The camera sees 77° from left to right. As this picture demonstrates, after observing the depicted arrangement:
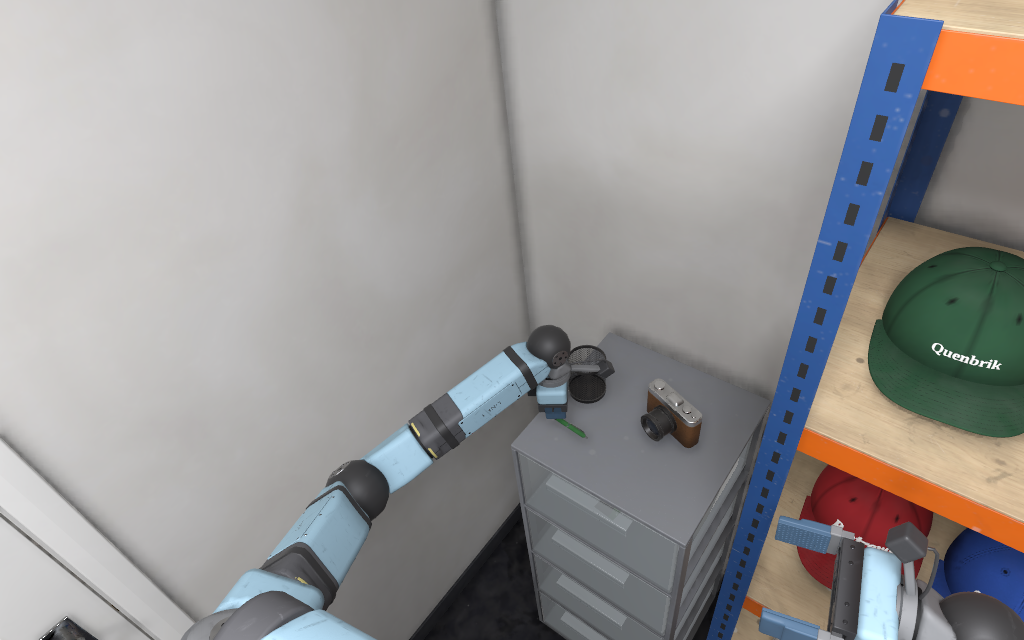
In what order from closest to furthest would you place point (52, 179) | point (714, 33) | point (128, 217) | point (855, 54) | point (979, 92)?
point (979, 92)
point (52, 179)
point (128, 217)
point (855, 54)
point (714, 33)

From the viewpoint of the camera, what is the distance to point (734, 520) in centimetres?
162.6

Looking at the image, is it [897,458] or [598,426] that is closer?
[897,458]

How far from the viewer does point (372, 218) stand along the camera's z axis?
1141 millimetres

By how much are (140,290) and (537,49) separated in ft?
2.575

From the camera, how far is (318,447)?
124.7 centimetres

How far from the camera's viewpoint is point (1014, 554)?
0.892 m

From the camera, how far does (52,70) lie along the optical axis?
0.689 m

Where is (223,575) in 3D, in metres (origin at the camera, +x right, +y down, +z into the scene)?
(-0.520, 0.460, 1.167)

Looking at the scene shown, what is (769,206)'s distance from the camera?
1.095 m

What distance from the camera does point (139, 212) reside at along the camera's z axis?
81.5cm

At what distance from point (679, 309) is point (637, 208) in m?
0.244

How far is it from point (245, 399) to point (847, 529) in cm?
97.4

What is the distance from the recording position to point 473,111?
1.252 m

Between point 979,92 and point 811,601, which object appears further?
point 811,601

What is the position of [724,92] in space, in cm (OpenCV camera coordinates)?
(33.6, -35.9, 102.3)

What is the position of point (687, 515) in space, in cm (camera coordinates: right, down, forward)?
(31.9, 35.5, 117.7)

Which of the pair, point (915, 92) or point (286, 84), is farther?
point (286, 84)

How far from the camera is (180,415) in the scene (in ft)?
3.190

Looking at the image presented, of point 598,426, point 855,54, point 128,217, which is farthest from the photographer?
point 598,426

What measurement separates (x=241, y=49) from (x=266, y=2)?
70 millimetres

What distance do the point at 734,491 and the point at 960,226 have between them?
29.41 inches

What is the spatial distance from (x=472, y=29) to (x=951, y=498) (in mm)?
1013
